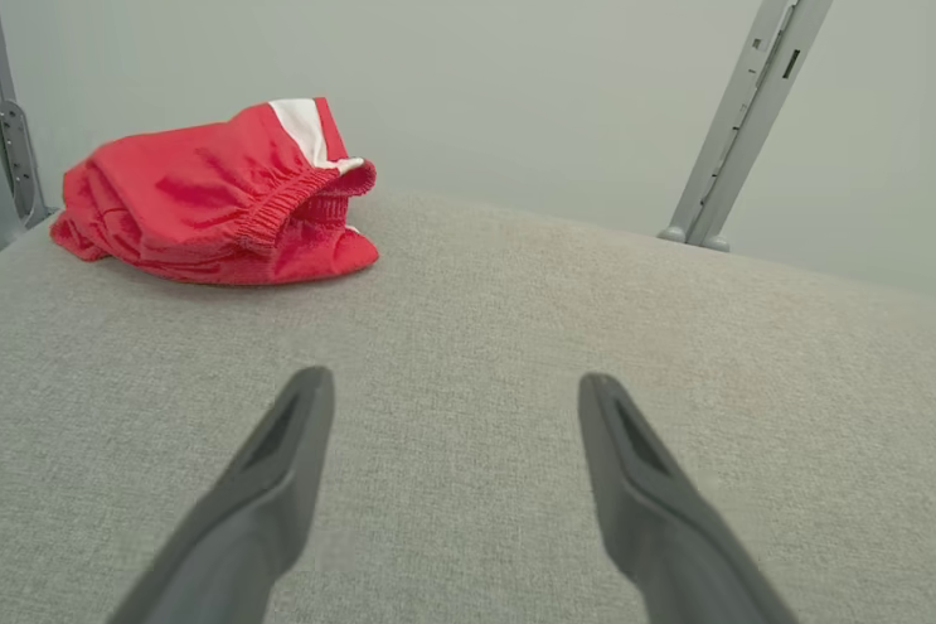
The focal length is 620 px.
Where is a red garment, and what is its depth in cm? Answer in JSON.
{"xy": [209, 201], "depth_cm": 34.2}
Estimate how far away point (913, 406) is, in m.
0.376
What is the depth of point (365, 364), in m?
0.327
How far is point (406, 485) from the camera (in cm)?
27.2
